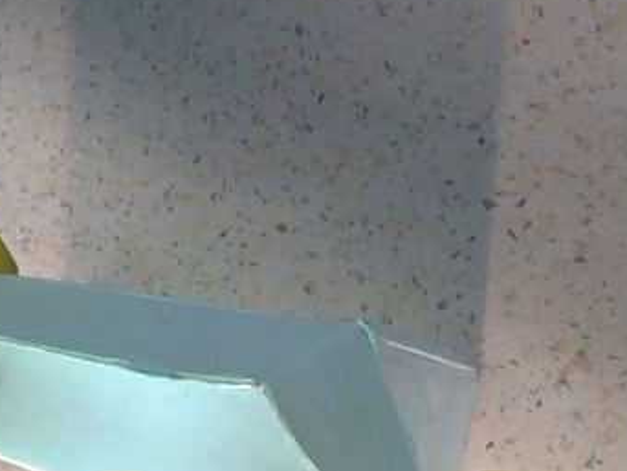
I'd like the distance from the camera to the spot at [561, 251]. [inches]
8.5 in
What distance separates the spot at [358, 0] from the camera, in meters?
0.259 m
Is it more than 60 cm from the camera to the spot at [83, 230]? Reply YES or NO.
NO
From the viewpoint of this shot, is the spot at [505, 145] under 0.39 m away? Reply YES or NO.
YES
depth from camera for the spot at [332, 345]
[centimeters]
11.7 cm
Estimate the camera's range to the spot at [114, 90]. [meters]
0.294 m
